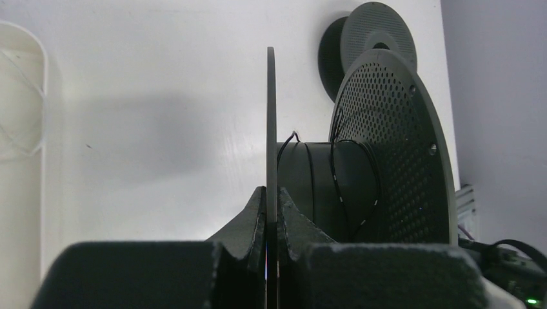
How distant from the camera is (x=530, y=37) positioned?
63.5cm

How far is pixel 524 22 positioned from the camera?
0.637 m

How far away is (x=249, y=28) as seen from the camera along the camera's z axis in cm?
46.4

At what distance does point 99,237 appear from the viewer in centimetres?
37.5

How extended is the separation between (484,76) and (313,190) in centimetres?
79.7

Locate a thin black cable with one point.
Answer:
[333, 160]

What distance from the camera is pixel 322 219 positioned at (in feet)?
0.572

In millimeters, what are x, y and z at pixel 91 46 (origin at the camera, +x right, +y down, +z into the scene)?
(-235, -154, 363)

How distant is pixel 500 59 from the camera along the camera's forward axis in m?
0.689

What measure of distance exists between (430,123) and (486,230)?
2.955 feet

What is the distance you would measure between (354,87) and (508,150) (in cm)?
75.5

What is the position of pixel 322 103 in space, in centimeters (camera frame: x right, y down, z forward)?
(9.4, -11.5, 54.0)

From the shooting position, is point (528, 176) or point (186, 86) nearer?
point (186, 86)

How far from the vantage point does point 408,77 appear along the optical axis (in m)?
0.142

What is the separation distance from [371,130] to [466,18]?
793 mm

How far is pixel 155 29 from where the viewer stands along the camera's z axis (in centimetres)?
39.8

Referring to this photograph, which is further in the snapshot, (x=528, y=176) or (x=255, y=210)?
(x=528, y=176)

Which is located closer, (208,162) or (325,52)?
(208,162)
